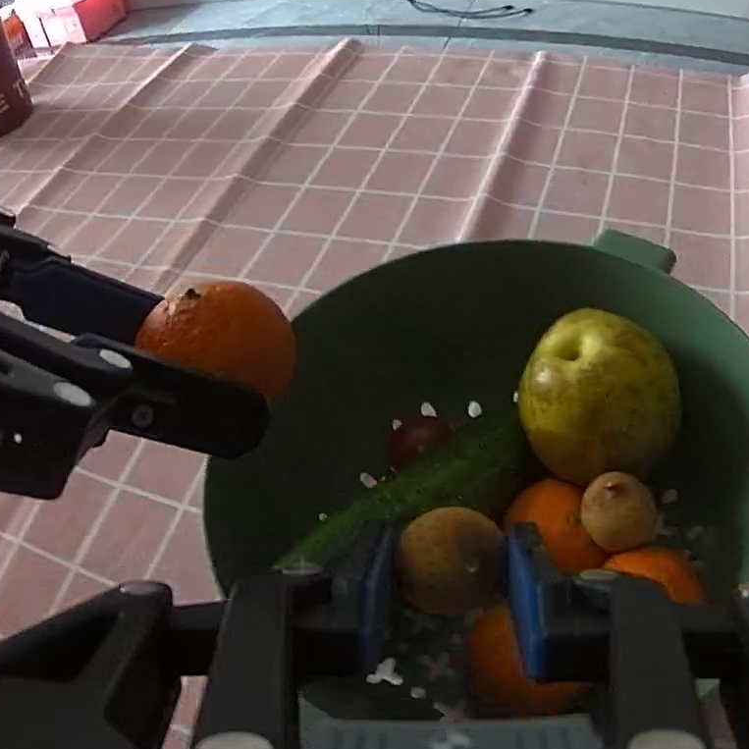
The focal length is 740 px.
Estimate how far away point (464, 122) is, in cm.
49.9
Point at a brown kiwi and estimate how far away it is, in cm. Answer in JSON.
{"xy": [448, 556], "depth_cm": 12.8}
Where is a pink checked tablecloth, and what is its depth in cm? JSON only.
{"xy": [463, 145], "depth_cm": 48.0}
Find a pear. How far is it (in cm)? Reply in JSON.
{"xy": [599, 395], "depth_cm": 24.3}
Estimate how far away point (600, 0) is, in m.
1.56
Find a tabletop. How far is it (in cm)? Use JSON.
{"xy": [364, 176], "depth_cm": 46.4}
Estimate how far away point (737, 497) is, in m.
0.25
